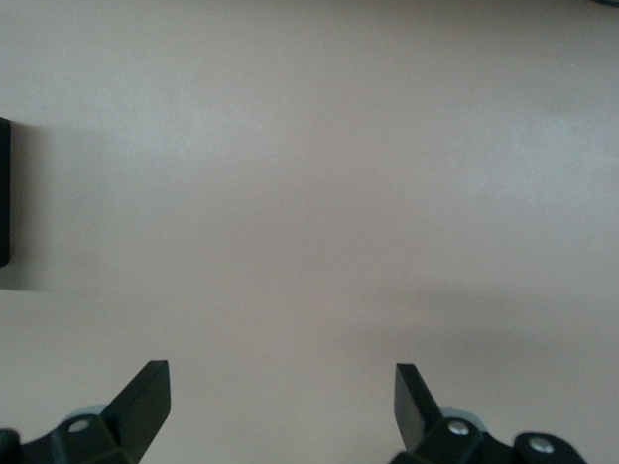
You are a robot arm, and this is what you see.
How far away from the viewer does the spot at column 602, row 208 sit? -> Looks like 22.7 inches.
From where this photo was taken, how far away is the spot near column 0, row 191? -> The spot near column 0, row 191 sits about 22.1 inches away.
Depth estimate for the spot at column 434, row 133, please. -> That's 22.4 inches.
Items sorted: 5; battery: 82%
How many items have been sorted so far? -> 5 items
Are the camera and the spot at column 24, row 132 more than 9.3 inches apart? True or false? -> true
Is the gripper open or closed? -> It is open
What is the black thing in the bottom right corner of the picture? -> A gripper finger
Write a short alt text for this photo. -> A wrist camera view of two black gripper fingers over a plain, pale surface.
